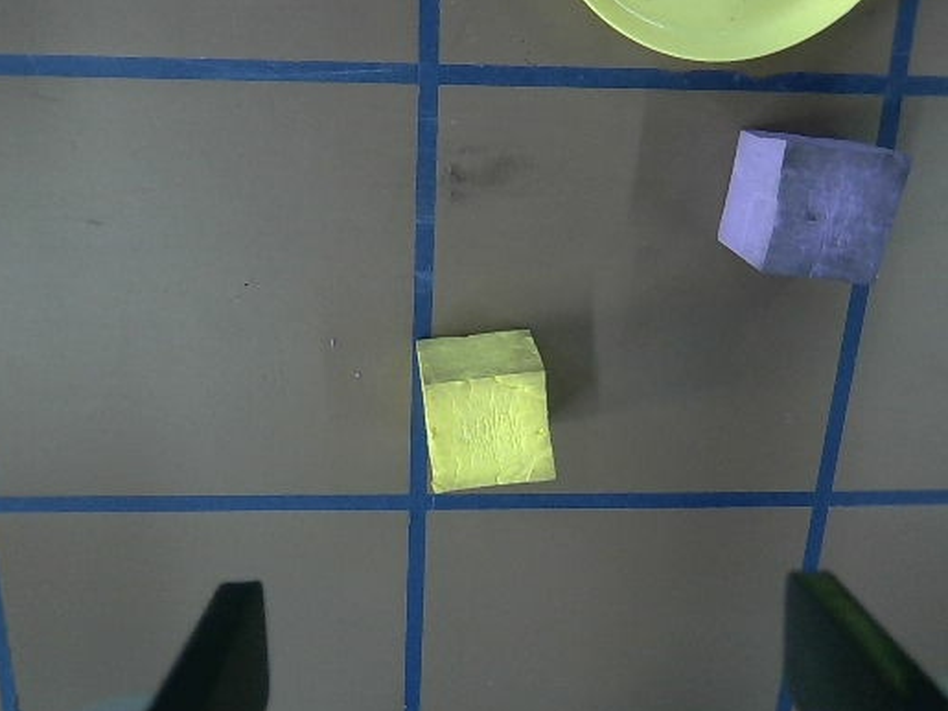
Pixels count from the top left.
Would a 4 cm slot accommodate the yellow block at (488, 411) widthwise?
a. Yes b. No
b
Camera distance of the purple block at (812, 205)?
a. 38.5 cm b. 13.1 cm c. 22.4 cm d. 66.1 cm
a
